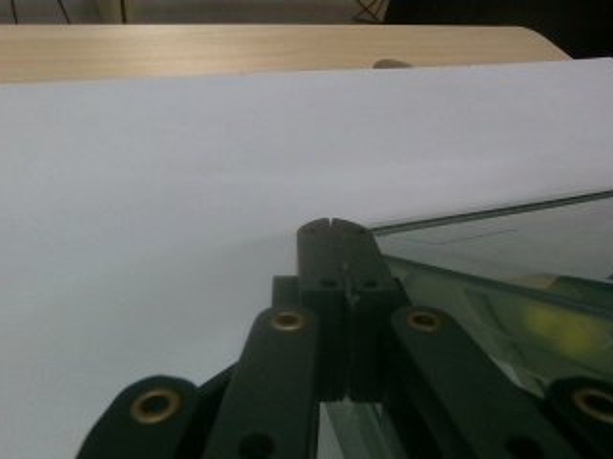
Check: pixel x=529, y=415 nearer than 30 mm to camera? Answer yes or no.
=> No
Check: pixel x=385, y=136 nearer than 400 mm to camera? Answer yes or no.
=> Yes
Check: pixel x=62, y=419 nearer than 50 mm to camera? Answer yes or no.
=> No
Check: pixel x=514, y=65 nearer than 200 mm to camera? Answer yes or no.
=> No
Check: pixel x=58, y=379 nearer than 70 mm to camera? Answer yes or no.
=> No
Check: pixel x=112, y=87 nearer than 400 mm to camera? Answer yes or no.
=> Yes
